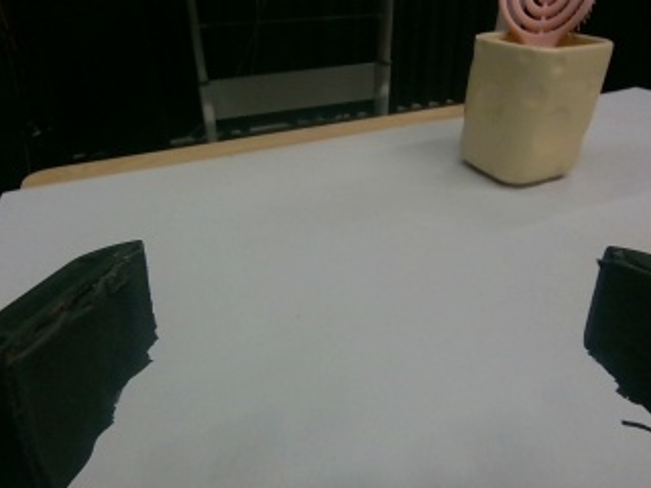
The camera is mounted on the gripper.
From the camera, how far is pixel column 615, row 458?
Approx. 0.176 meters.
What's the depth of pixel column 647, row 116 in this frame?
Approx. 0.525 meters.
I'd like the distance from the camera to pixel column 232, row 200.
Approx. 0.365 meters.
